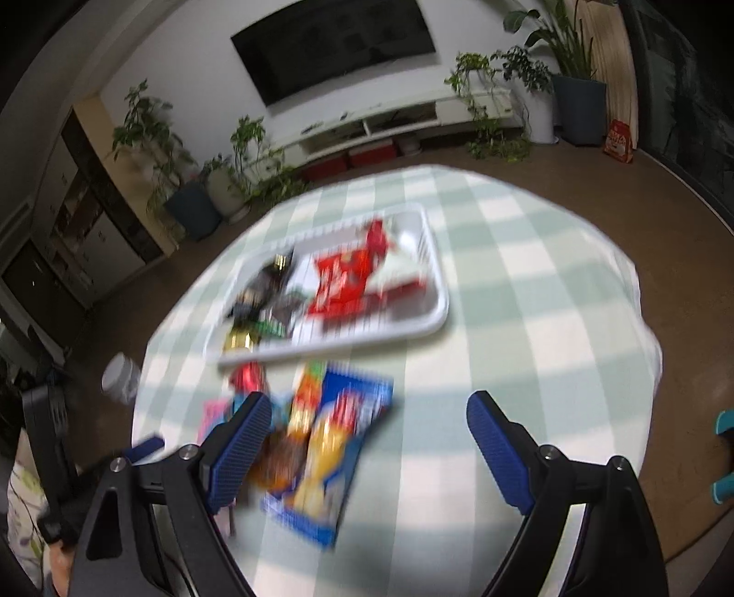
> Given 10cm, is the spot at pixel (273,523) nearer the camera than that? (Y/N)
N
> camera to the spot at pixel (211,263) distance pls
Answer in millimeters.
Maybe 1837mm.
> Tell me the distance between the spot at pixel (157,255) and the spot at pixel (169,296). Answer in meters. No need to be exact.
I'd say 1.29m.
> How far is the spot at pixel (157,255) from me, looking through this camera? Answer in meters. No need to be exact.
The camera is 2.57m from the spot at pixel (157,255).
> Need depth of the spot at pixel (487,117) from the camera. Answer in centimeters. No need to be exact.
The spot at pixel (487,117) sits about 138cm away.
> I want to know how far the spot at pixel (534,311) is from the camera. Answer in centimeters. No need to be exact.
About 22cm.
